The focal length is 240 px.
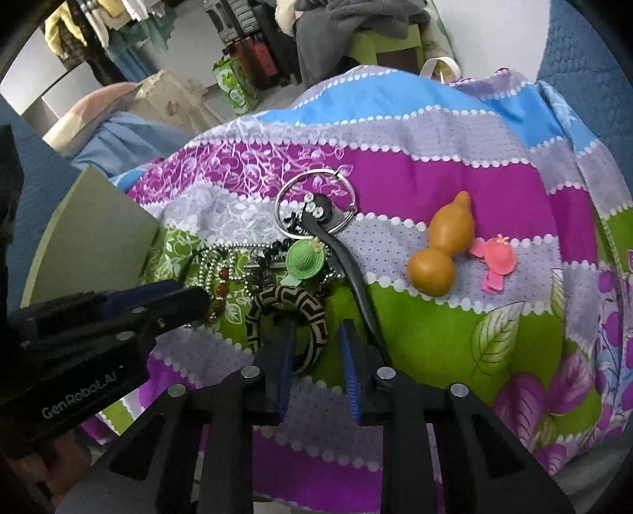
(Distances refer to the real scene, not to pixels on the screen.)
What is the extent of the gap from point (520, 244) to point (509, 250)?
0.011 m

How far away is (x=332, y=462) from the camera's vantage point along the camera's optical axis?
9.8cm

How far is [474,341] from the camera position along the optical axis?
4.44 inches

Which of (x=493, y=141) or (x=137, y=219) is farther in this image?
(x=137, y=219)

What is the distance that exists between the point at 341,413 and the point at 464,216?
0.131 m

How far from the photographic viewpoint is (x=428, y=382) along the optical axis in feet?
0.363

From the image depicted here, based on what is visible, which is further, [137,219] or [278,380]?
[137,219]

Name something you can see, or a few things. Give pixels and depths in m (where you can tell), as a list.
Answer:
- silver ring (276, 203)
- green hat charm (305, 259): 0.142 m
- brown gourd (445, 247): 0.120 m
- patterned bangle (289, 320)
- cloth (435, 166): 0.160 m
- black strap (354, 277): 0.136 m

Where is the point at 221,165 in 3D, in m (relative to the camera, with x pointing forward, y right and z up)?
(0.213, -0.092, 0.097)

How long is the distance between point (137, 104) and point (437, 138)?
724mm

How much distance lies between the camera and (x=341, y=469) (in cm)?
9.6

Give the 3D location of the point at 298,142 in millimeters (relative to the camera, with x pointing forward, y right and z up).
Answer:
(200, -15, 110)

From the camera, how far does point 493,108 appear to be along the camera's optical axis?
0.514ft

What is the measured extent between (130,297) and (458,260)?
0.201 m

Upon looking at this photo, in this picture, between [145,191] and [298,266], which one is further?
[145,191]

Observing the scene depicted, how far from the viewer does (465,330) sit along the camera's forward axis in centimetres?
11.8

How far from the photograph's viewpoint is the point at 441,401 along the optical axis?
0.213ft

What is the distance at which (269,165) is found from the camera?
214 millimetres
